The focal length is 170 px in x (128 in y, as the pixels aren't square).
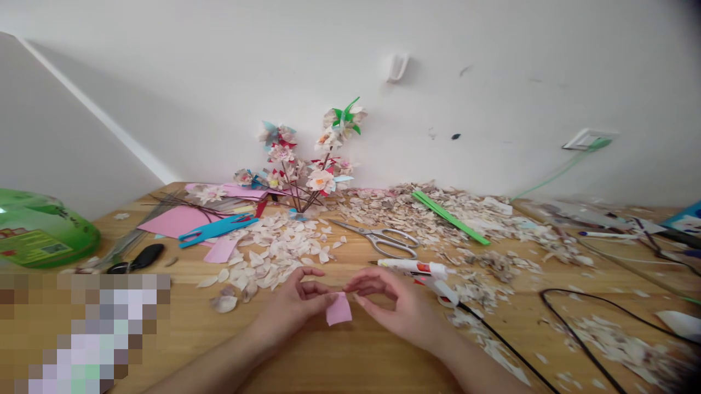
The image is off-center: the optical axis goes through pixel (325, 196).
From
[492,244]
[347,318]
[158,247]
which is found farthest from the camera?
[492,244]

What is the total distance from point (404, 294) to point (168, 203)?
2.001 ft

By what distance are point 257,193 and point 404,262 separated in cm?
44.0

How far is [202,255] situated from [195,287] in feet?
0.235

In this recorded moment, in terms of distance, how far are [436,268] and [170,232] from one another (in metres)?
0.516

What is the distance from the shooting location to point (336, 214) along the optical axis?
0.485 meters

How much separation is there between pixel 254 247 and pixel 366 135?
0.472m

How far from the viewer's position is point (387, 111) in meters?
0.451

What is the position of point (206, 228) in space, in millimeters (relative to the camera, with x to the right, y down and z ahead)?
(-251, 89, 367)

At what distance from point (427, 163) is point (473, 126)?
16.5 centimetres

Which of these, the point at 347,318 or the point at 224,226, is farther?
the point at 224,226

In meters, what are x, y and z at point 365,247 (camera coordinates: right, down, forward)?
(0.089, 0.147, 0.383)

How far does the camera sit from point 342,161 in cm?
50.1

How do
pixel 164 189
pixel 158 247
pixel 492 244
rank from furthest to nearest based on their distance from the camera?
1. pixel 164 189
2. pixel 492 244
3. pixel 158 247

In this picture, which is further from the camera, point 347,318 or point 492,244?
point 492,244

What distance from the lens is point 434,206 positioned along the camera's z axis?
1.696 ft

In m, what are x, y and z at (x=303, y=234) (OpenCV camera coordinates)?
(-0.051, 0.116, 0.400)

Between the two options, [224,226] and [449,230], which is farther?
[449,230]

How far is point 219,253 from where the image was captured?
0.334 metres

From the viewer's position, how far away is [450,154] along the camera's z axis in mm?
545

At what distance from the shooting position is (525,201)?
23.56 inches

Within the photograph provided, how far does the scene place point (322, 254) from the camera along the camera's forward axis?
0.352 m

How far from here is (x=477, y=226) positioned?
46.8cm
